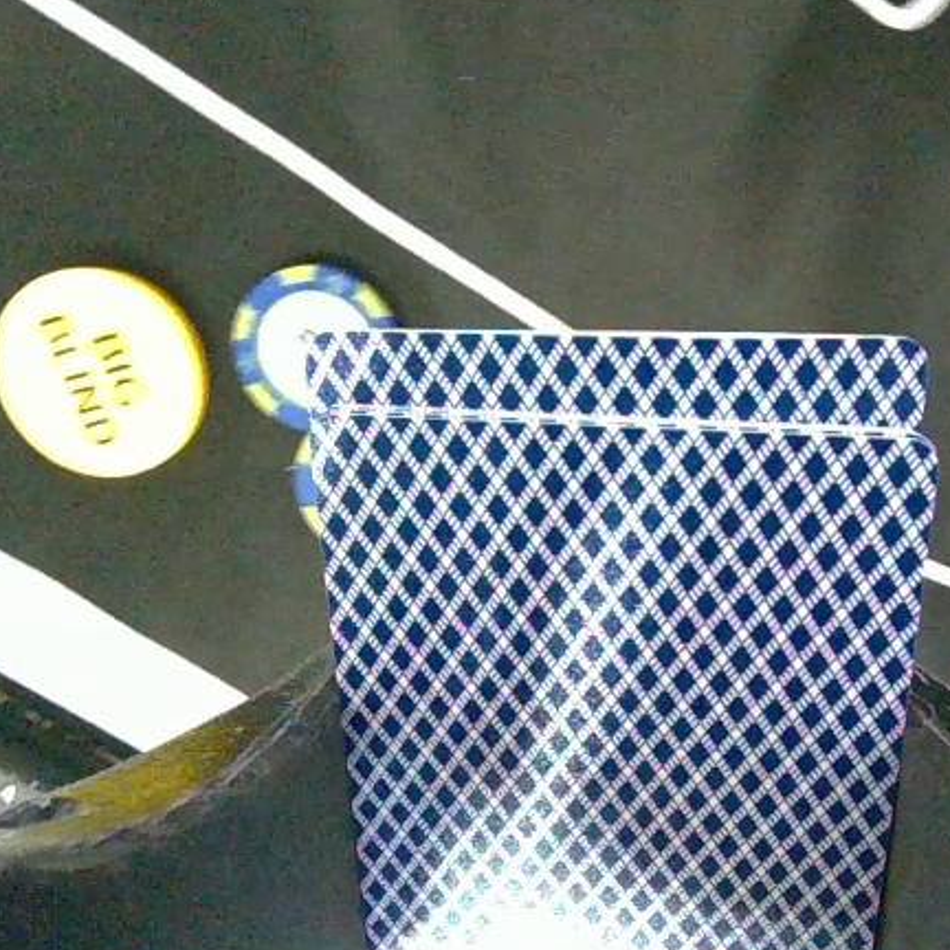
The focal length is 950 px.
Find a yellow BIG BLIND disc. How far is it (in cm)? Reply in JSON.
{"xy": [97, 361], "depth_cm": 22.7}
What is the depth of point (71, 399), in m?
0.230
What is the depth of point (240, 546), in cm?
24.5
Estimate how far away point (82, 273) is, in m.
0.222
